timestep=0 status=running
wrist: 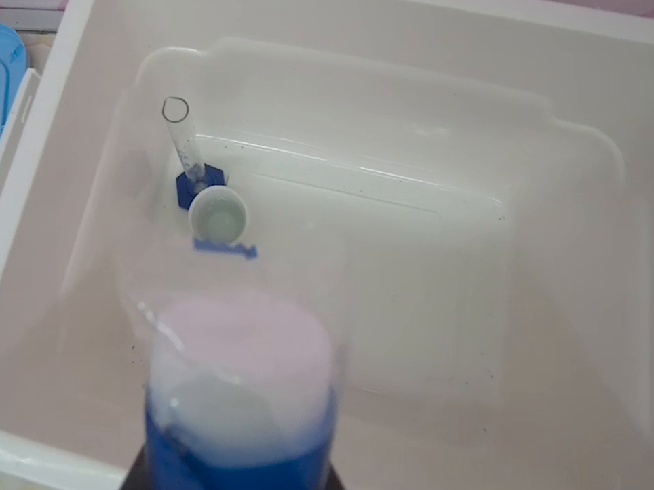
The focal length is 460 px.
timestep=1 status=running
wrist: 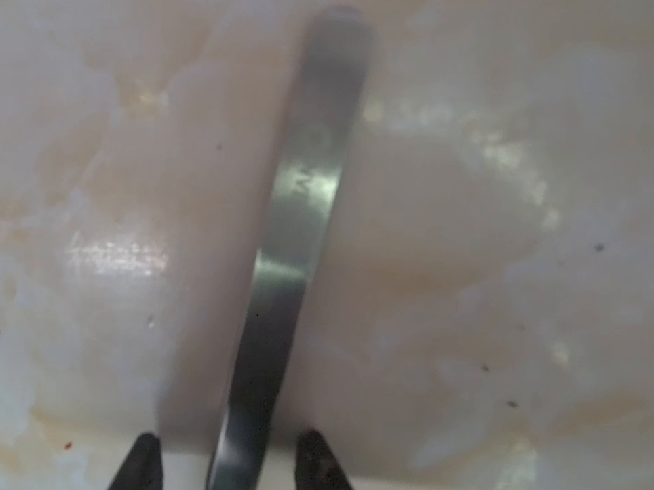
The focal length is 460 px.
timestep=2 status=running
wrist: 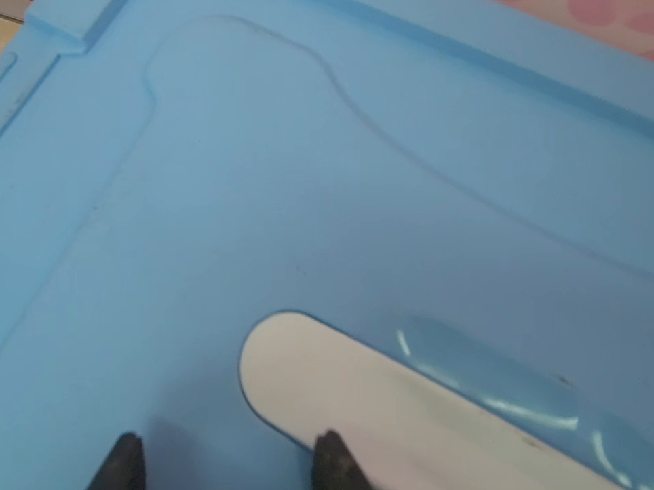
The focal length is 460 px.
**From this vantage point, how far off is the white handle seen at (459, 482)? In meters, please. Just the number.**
0.106

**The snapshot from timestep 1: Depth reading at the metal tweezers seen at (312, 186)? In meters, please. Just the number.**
0.076

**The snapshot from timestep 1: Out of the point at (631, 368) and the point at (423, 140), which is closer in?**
point at (423, 140)

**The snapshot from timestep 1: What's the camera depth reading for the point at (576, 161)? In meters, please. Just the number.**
0.078

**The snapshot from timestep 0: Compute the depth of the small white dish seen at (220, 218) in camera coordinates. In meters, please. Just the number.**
0.340

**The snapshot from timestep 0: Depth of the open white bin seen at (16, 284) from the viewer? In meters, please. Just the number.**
0.180

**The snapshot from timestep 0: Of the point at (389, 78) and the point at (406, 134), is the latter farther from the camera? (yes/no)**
yes

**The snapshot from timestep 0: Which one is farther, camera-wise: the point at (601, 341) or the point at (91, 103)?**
point at (601, 341)

